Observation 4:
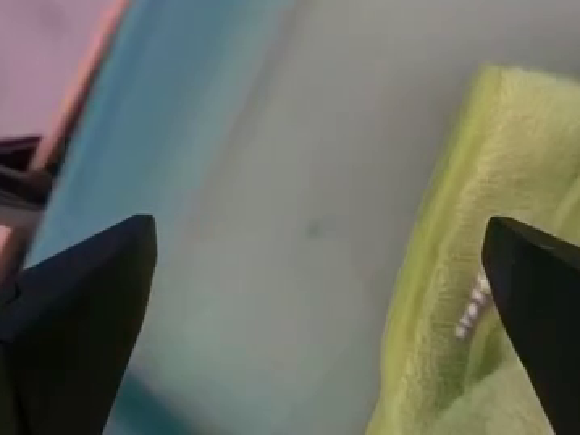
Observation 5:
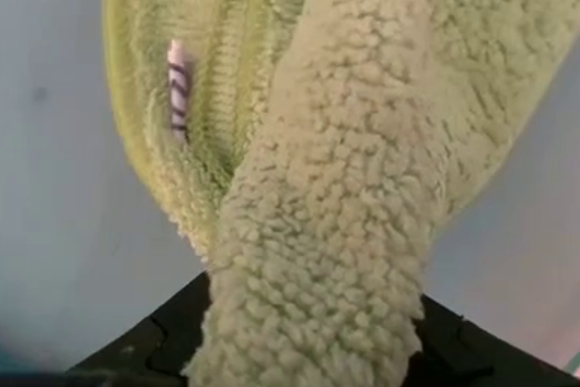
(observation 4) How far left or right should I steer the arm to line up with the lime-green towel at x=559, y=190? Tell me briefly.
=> About 6.2 centimetres right.
